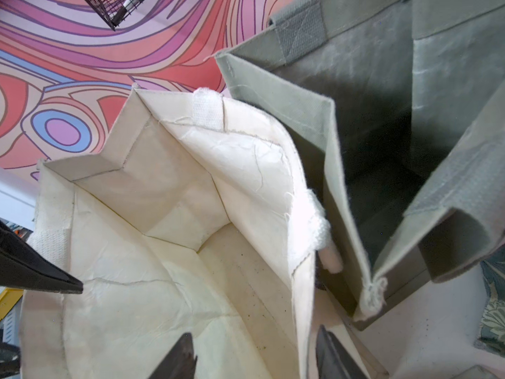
In gripper-forward terms, how far away is the canvas bag at pixel [186, 226] from the tips? Give it in meters. Just the number.
Answer: 0.281
how far is the canvas bag at pixel [186, 226] off the gripper centerline, left or right? Give it in meters. Just the number. Count right as positive.
Answer: -0.124
